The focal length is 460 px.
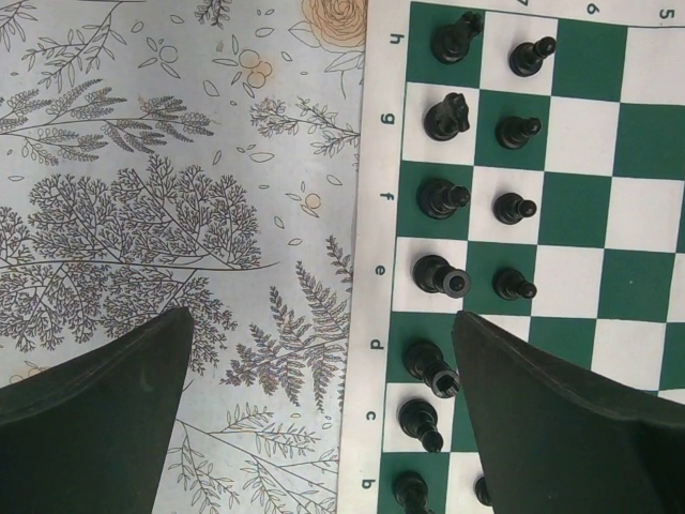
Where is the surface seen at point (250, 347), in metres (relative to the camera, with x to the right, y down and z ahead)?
(-0.045, 0.044, 0.224)

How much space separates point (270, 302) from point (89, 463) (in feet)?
0.465

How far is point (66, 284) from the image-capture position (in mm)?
212

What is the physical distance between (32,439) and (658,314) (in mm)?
279

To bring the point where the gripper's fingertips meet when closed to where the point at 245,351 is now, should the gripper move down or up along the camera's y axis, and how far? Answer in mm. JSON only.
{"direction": "down", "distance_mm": 26}

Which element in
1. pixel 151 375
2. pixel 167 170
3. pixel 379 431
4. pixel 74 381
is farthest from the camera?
pixel 379 431

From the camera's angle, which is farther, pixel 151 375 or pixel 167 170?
pixel 167 170

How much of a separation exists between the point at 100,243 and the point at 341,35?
0.491ft

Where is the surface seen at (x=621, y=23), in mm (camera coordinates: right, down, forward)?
(138, -116, 230)

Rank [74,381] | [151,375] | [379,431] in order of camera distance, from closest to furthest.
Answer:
[74,381] < [151,375] < [379,431]

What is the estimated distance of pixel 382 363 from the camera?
0.758ft

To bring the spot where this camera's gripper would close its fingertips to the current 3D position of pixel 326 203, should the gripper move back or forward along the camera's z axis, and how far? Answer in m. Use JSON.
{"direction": "forward", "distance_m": 0.073}

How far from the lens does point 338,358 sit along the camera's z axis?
0.229 metres

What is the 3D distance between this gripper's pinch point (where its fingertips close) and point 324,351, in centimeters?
8.4

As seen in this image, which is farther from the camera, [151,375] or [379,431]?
[379,431]

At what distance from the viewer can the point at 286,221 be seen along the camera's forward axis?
221 mm

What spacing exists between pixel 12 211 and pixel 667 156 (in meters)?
0.322

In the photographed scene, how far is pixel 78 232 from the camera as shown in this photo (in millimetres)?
210

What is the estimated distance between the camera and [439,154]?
0.739 ft

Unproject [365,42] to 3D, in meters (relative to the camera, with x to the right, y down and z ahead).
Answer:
(0.011, -0.101, 0.217)

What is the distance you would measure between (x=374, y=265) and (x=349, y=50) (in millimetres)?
102

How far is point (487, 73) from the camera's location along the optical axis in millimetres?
225

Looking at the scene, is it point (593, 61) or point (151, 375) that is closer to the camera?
point (151, 375)

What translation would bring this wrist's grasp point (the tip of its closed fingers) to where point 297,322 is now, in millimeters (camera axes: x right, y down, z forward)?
(-17, 12, 77)

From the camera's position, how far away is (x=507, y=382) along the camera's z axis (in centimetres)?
10.6

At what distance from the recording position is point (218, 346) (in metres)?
0.222

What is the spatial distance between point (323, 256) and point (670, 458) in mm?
177
